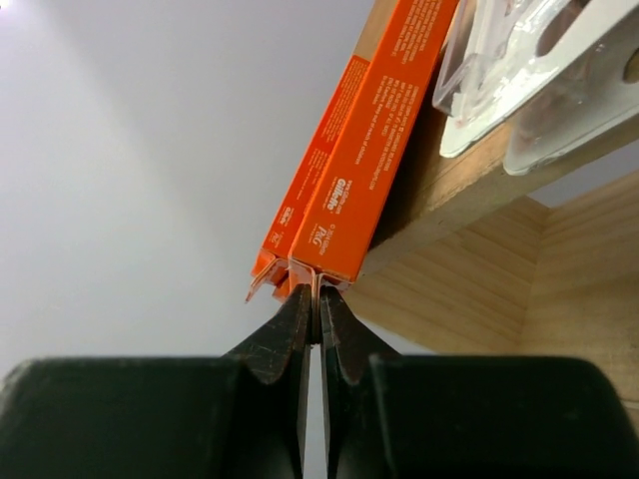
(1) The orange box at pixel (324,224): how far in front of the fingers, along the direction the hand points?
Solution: Along the gripper's pointing direction, the orange box at pixel (324,224) lies ahead of the fingertips by 0.009 meters.
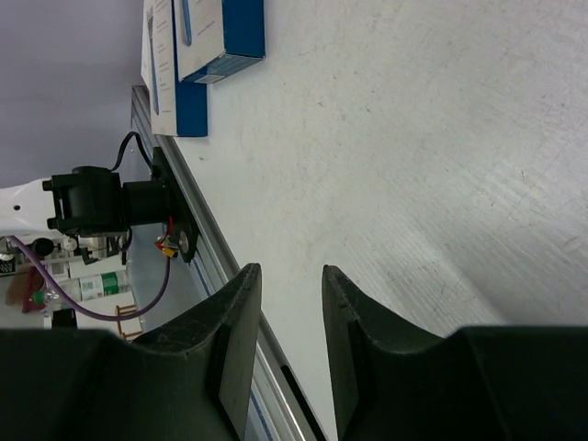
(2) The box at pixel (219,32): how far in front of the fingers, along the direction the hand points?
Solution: Along the gripper's pointing direction, the box at pixel (219,32) lies ahead of the fingertips by 0.190 meters.
